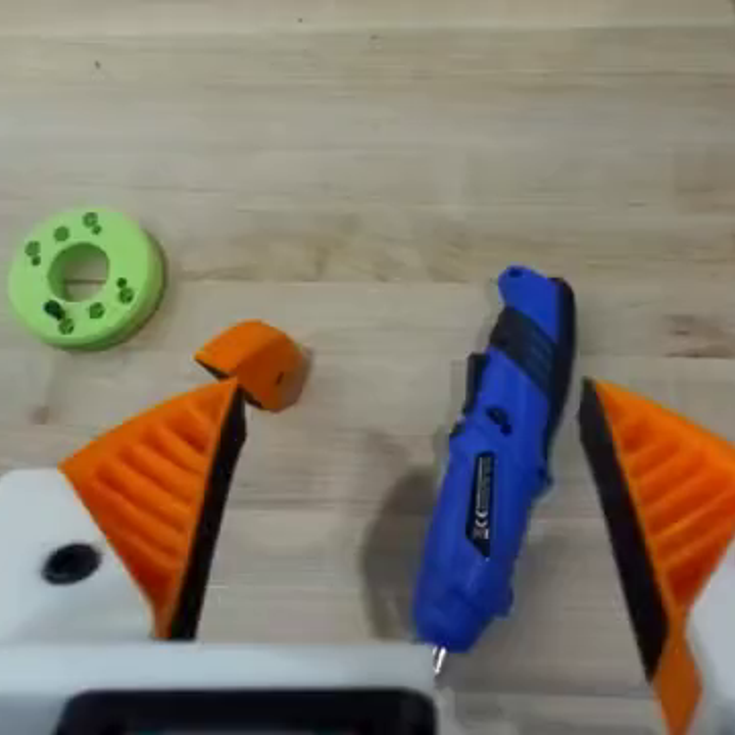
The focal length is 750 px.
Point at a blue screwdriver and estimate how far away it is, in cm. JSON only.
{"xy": [519, 374], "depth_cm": 39.5}
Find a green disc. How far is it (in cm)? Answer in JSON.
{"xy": [88, 323], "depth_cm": 43.8}
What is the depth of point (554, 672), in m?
0.387
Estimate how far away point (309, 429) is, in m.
0.432
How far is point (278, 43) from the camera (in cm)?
51.1
